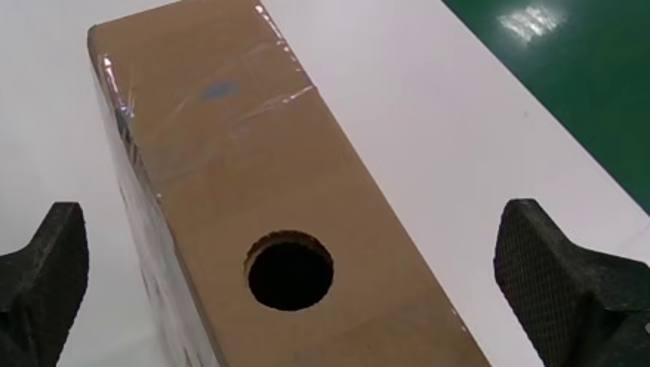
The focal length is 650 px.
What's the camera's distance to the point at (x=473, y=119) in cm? The distance between the camera and the point at (x=473, y=119) comes out to 45.0 centimeters.
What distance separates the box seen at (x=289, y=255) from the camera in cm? Measured from the camera, the box seen at (x=289, y=255) is 14.5 centimeters away.
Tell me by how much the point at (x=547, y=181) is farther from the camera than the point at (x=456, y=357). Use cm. The point at (x=547, y=181) is more remote from the camera than the point at (x=456, y=357) by 29.5 centimeters.
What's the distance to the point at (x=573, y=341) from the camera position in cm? Relative to the camera, the point at (x=573, y=341) sits at a depth of 12.3 centimeters.
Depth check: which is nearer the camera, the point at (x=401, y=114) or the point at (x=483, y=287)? Out of the point at (x=401, y=114) and the point at (x=483, y=287), closest to the camera is the point at (x=483, y=287).
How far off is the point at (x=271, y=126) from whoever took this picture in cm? Along the camera's viewing axis, the point at (x=271, y=126) is 15.6 centimeters out.
